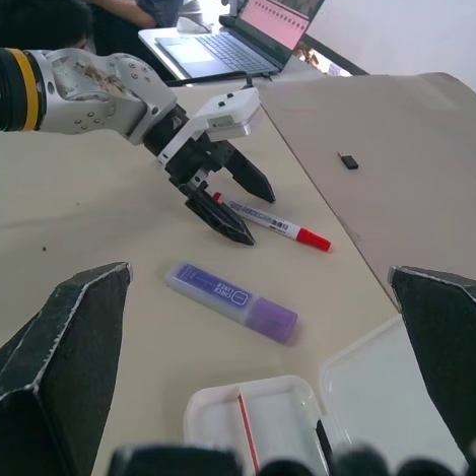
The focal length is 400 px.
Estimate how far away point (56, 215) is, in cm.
38.0
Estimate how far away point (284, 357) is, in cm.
29.8
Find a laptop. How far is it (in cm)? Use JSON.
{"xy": [274, 18], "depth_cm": 105.0}
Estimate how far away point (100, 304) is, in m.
0.079
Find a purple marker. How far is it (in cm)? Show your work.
Pixel: (252, 311)
Edge pixels: (169, 272), (293, 330)
Apparent size = √((293 − 169)² + (330 − 272)²) = 137 px
True size ≈ 11.0 cm
Depth = focal length × true size ÷ apparent size = 400 × 11.0 ÷ 137 = 32.1 cm
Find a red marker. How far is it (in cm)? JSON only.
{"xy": [297, 232], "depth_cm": 38.5}
